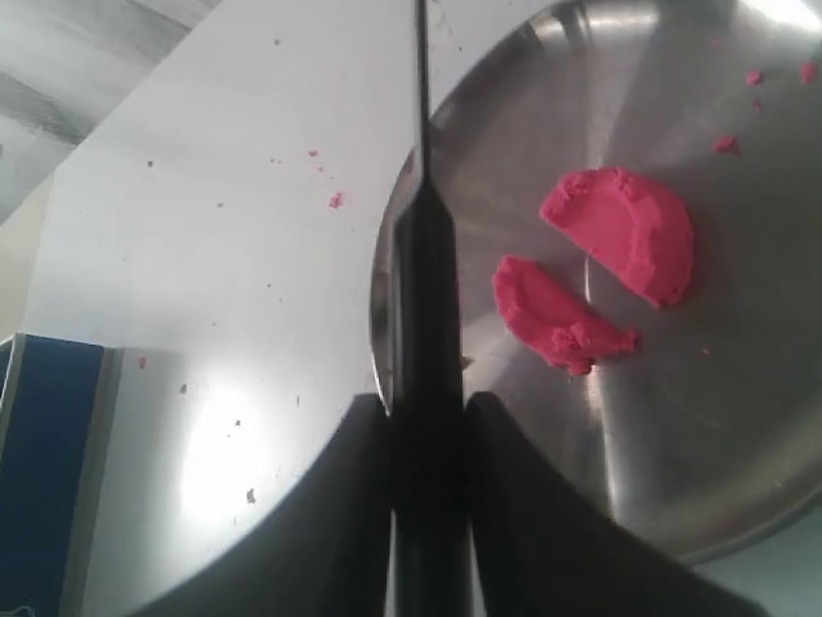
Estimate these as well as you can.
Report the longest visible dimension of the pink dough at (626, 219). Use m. 0.069
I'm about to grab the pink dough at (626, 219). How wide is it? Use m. 0.040
